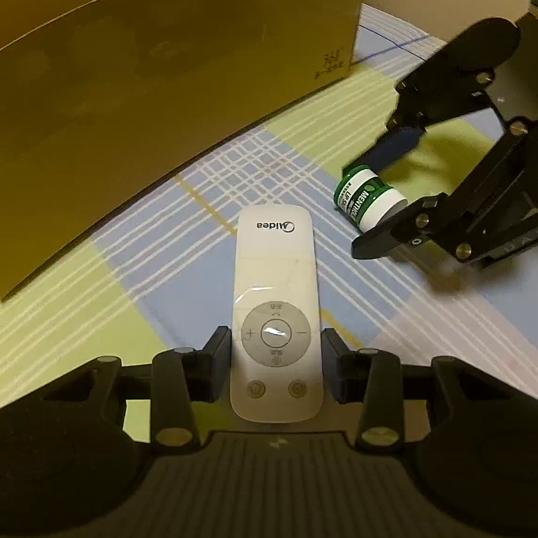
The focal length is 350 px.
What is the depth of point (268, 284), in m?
0.166
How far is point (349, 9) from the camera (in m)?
0.216
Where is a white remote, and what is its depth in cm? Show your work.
Position in the image: (276, 359)
Opposite edges: (232, 313), (318, 313)
Apparent span = 318 - 232 = 86 px
Actual span ≈ 3.9 cm
Distance from the camera = focal length × actual span / apparent span = 350 × 3.9 / 86 = 15.9 cm
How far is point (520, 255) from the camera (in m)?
0.195
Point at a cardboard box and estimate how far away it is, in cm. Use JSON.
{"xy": [43, 137], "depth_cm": 13.0}
